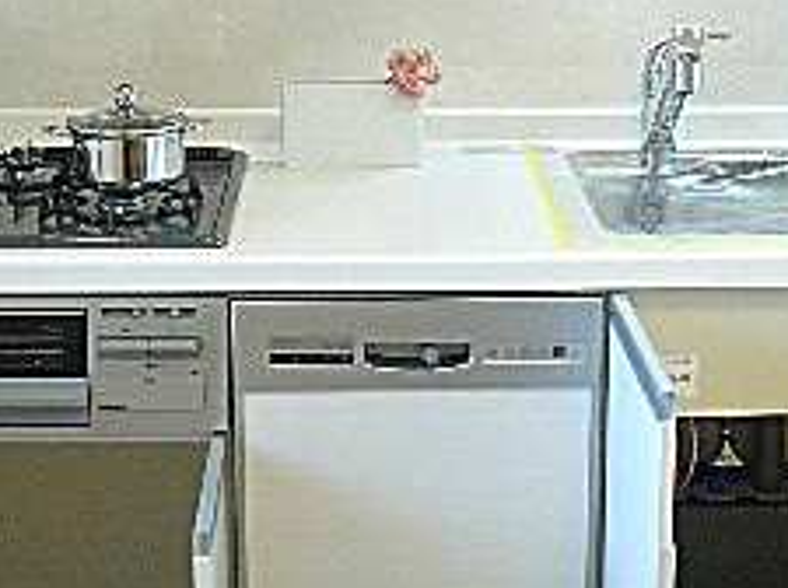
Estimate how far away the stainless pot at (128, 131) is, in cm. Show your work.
Endpoints: (66, 124), (190, 124)
Real size ≈ 16.3 cm
Size in pixels = 190 - 66 = 124 px
Focal length ≈ 1810 px
Depth = focal length * real size / size in pixels = 1810 * 16.3 / 124 = 237.9 cm
